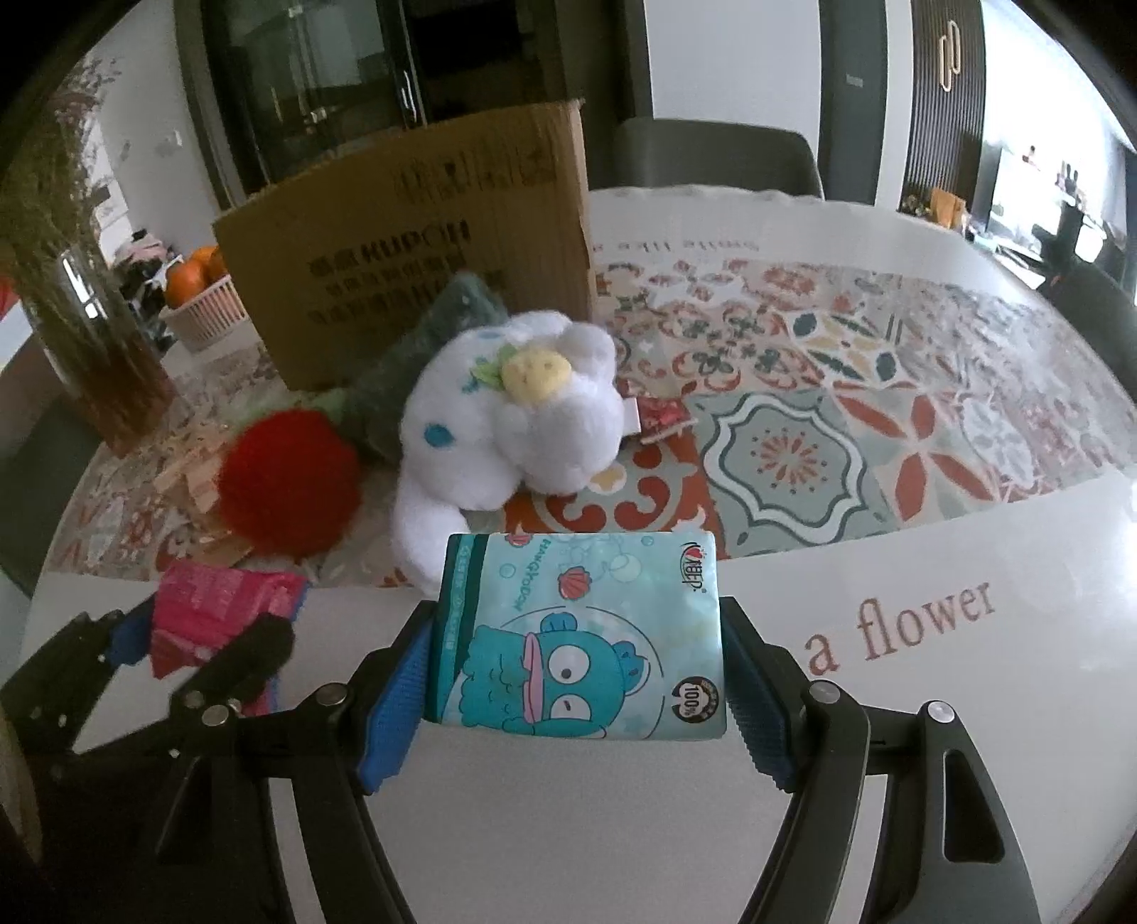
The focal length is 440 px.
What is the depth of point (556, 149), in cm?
16.5
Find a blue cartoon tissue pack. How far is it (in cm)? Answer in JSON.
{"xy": [562, 633], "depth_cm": 9.6}
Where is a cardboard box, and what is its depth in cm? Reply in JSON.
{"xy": [337, 258], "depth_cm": 20.1}
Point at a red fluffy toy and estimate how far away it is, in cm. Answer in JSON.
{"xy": [290, 476], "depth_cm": 16.4}
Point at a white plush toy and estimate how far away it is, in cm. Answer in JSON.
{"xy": [515, 402], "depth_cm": 15.5}
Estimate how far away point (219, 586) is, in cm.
11.1
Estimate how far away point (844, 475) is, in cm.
18.9
